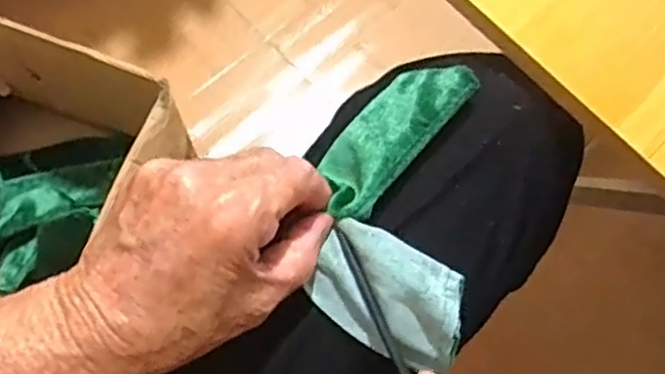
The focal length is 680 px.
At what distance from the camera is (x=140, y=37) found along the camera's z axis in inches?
36.00

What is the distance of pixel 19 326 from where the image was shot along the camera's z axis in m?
0.268

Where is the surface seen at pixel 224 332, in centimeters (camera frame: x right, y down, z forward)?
(-4.5, 6.0, 28.3)

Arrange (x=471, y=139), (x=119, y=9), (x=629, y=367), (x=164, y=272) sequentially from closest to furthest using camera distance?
1. (x=164, y=272)
2. (x=471, y=139)
3. (x=629, y=367)
4. (x=119, y=9)

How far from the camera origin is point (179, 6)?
931 millimetres

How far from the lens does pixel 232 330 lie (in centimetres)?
28.7

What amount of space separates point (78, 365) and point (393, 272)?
0.141 m

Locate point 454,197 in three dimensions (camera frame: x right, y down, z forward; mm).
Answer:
(62, 5, 343)

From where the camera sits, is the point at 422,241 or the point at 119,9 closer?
the point at 422,241

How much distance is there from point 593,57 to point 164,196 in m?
0.228

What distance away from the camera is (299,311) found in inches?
12.79

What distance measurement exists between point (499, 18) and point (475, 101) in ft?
0.151

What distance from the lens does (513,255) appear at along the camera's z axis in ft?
1.214

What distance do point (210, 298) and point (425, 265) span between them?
10.8 centimetres

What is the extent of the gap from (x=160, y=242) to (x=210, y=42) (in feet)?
2.265

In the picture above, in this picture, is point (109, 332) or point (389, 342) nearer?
point (109, 332)

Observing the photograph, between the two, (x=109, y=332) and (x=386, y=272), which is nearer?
(x=109, y=332)

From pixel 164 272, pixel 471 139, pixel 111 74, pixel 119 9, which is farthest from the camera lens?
pixel 119 9

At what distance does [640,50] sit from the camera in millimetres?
353

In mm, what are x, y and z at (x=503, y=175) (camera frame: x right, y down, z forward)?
(88, -6, 349)

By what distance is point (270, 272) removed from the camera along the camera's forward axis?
292mm

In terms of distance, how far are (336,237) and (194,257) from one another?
0.086 metres

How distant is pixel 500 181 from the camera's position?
348 millimetres
